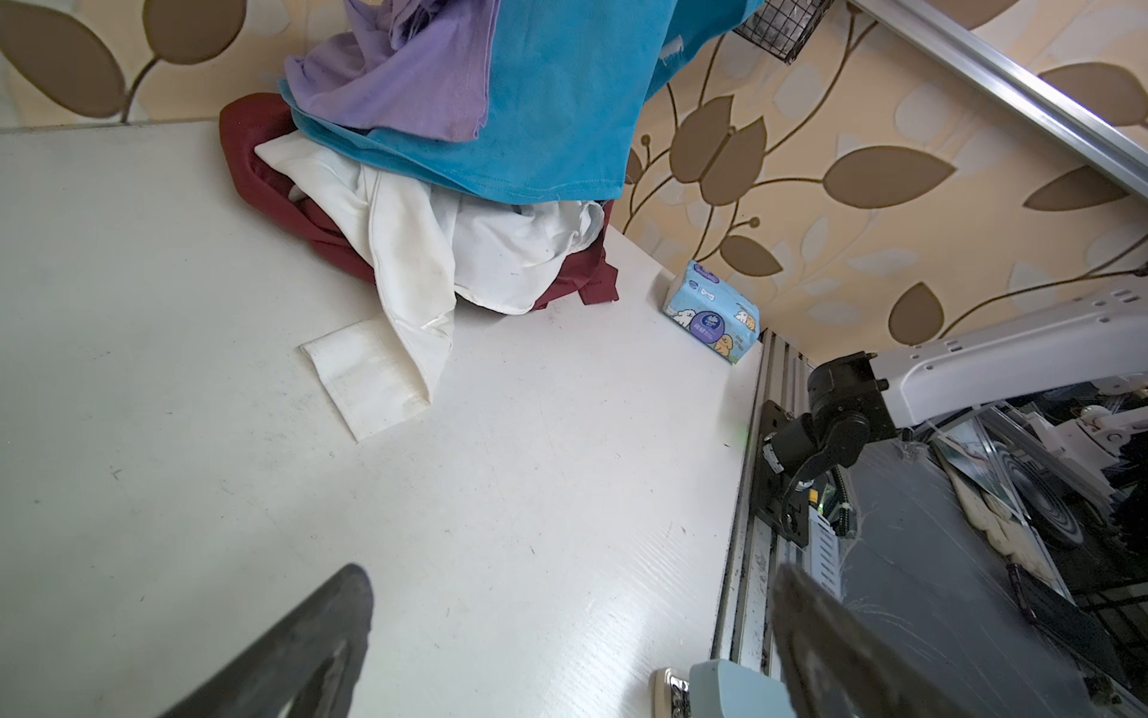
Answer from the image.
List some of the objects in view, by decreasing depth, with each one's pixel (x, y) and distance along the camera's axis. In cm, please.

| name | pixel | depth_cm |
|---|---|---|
| blue tissue pack | [704, 305] | 57.0 |
| dark red cloth | [250, 121] | 39.3 |
| white cloth | [425, 244] | 36.0 |
| purple cloth | [421, 68] | 32.5 |
| blue cloth | [571, 82] | 32.2 |

